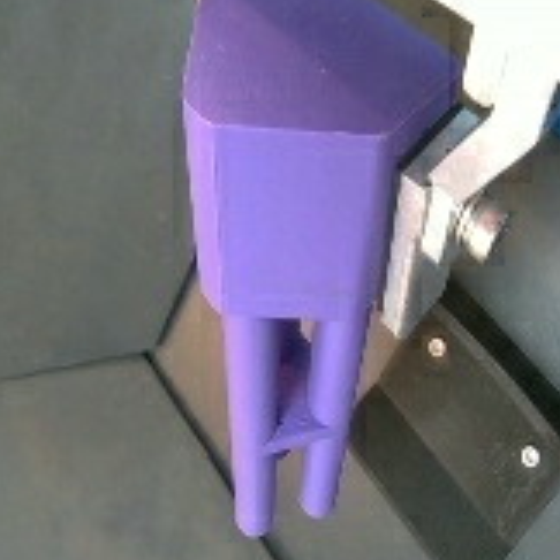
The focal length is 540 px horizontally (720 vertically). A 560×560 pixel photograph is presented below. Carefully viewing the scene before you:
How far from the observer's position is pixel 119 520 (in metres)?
0.448

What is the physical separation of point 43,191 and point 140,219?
76 mm

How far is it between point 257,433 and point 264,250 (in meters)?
0.059

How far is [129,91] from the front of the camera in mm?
411

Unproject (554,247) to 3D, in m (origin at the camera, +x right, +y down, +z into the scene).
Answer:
(0.165, -0.015, 0.318)

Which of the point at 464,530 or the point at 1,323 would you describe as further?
the point at 1,323

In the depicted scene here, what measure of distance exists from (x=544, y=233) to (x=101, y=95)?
12.43 inches

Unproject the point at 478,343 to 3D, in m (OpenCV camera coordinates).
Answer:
(0.109, 0.026, 0.290)

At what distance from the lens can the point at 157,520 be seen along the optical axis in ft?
1.466

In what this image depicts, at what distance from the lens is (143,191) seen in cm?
44.1

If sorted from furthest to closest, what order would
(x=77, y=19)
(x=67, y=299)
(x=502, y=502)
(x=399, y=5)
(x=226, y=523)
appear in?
1. (x=67, y=299)
2. (x=226, y=523)
3. (x=77, y=19)
4. (x=399, y=5)
5. (x=502, y=502)

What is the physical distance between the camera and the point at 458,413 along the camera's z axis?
13.65 inches

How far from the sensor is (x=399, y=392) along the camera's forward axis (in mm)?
368

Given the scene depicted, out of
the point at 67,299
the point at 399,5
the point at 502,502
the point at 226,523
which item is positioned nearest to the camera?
the point at 502,502

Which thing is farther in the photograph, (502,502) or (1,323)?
(1,323)

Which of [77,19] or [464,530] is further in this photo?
[77,19]

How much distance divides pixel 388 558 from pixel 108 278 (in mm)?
286

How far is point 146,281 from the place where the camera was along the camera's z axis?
47.1cm

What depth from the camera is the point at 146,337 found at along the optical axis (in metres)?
0.492

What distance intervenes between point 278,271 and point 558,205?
0.256m

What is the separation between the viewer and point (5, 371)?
1.636 feet

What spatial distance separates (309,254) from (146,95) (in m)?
0.327

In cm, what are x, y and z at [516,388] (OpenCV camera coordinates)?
(12.6, 4.4, 28.0)
